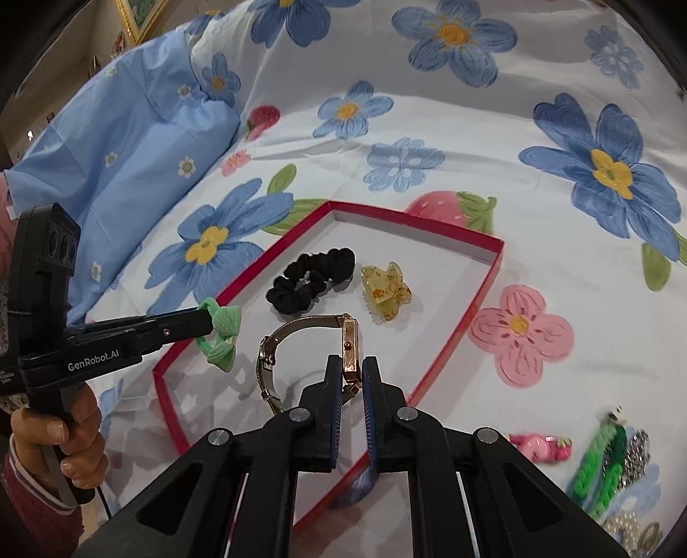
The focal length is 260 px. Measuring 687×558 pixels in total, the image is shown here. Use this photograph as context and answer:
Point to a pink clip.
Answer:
[541,447]

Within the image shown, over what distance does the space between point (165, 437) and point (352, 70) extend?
0.562 m

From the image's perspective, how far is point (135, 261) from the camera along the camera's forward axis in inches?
16.24

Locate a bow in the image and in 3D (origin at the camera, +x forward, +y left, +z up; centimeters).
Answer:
(223, 339), at (16.2, 8.4, -3.0)

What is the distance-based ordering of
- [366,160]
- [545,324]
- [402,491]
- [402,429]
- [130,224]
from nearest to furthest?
[402,429], [402,491], [545,324], [366,160], [130,224]

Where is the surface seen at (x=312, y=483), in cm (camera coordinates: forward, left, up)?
(13.6, 2.3, -12.1)

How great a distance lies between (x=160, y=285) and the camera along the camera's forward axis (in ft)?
1.107

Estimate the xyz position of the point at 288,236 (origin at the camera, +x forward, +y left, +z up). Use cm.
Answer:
(28.7, 6.8, 6.5)

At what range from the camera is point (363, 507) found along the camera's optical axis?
0.392 feet

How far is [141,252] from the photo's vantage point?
0.424 metres

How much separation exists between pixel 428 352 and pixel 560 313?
0.111 meters

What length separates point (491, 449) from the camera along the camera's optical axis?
55 millimetres

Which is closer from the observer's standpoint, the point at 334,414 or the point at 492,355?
the point at 334,414

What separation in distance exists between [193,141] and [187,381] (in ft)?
1.764

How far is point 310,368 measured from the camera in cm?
19.9

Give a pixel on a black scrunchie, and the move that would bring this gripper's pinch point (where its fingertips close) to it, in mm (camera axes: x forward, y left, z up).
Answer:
[311, 279], offset (108, 35, 50)

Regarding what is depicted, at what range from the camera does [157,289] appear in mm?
334

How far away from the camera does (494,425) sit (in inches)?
5.15

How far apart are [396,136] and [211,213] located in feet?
1.088

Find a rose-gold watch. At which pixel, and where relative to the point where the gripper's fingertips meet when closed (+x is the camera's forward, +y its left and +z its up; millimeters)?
[309, 356], offset (75, 32, -13)

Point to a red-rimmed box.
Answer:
(494, 258)

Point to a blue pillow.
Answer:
(120, 172)

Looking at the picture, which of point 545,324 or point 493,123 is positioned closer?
point 545,324
